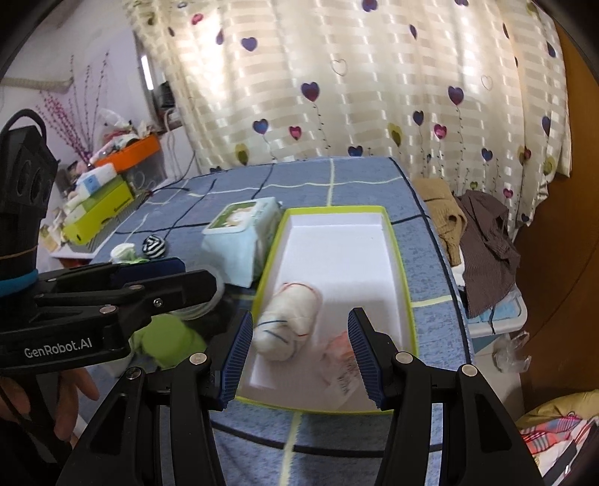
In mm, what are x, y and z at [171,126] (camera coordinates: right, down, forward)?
(-499, -500, 699)

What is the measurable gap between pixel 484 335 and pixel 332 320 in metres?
0.58

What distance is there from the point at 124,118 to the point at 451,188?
136.0 centimetres

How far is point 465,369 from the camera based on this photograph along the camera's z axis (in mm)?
60

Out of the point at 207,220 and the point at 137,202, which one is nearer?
the point at 207,220

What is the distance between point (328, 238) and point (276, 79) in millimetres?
531

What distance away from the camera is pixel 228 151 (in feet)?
2.21

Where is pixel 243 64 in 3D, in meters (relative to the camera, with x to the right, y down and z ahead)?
(-0.157, -0.536, 0.474)

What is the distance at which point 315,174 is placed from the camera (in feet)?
1.75

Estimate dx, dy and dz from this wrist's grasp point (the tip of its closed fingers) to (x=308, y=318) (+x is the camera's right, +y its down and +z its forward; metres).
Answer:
(0.008, 0.022, 0.074)

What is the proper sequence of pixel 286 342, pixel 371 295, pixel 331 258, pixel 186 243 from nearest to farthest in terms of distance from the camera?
pixel 286 342
pixel 371 295
pixel 331 258
pixel 186 243

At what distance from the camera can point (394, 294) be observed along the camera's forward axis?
0.25 metres

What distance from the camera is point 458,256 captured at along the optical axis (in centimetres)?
44.4

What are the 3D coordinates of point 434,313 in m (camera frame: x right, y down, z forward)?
(0.146, 0.064, 0.212)

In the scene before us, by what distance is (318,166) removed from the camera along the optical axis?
573 mm

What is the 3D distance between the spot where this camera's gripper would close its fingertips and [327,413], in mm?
103

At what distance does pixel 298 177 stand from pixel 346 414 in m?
0.50

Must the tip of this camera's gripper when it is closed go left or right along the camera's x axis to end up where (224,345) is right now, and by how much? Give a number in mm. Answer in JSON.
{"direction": "left", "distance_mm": 31}

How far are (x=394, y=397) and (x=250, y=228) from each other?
245mm

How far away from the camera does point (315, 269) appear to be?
0.979 ft

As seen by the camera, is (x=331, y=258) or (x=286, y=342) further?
(x=331, y=258)

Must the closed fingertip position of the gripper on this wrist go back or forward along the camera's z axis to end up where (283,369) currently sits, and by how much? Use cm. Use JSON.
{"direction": "forward", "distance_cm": 7.3}

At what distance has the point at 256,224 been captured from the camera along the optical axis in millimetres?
285

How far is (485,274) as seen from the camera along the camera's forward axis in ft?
1.65

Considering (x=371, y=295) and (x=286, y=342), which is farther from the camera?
(x=371, y=295)

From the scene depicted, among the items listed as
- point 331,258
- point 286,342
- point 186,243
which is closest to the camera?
point 286,342

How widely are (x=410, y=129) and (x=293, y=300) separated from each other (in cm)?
61.1
